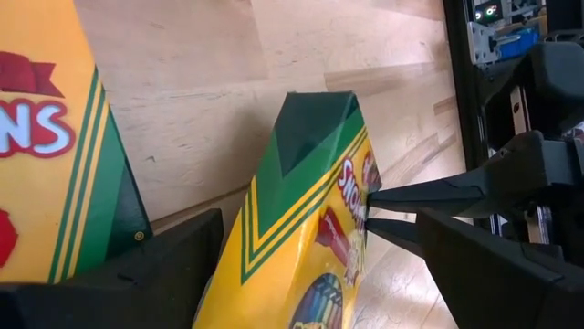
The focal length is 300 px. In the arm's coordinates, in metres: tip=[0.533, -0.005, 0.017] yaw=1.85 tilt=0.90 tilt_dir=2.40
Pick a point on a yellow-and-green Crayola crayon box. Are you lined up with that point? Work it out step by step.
Yellow-and-green Crayola crayon box: pixel (286, 279)
Going straight down, the gripper lands at: (321, 218)
Gap right in the picture ~ -0.031 m
Gap up in the picture ~ -0.013 m
Picture right, in the arm's axes = (cos(yaw), sin(yaw)) = (cos(1.85), sin(1.85)) = (-0.276, 0.961)
Picture up, in the arm's axes = (-sin(yaw), cos(yaw)) = (-0.961, -0.276)
Move = gap right * picture right + gap up * picture up = -0.031 * (-0.276, 0.961) + (-0.013) * (-0.961, -0.276) = (0.021, -0.026) m
Target = tip + move = (0.533, -0.005) + (0.021, -0.026) = (0.554, -0.031) m
Length of the move = sqrt(0.021**2 + (-0.026)**2) = 0.033 m
Lined up (within 0.02 m)? 0.033 >= 0.02, so no
